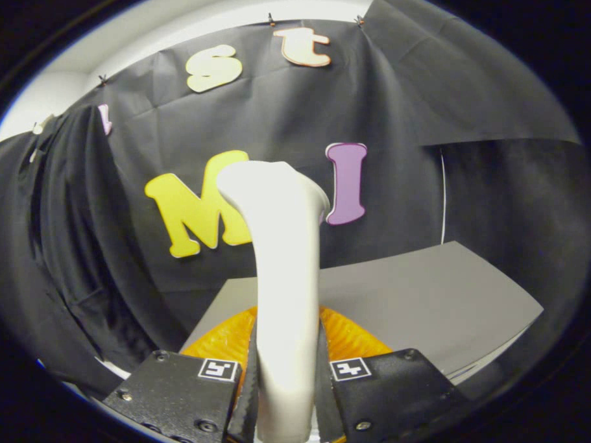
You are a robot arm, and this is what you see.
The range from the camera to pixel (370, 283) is 377 mm.
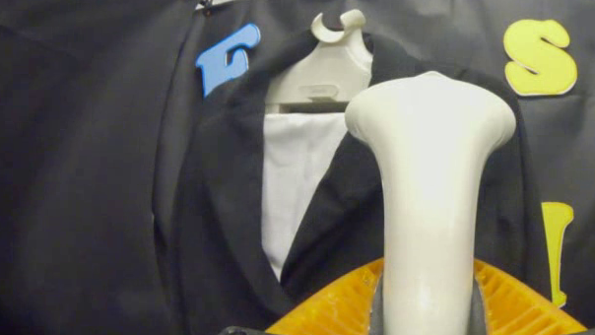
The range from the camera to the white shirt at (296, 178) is 323 mm.
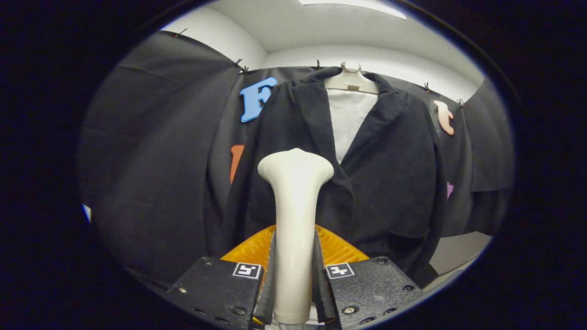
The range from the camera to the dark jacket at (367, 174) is 233 mm.
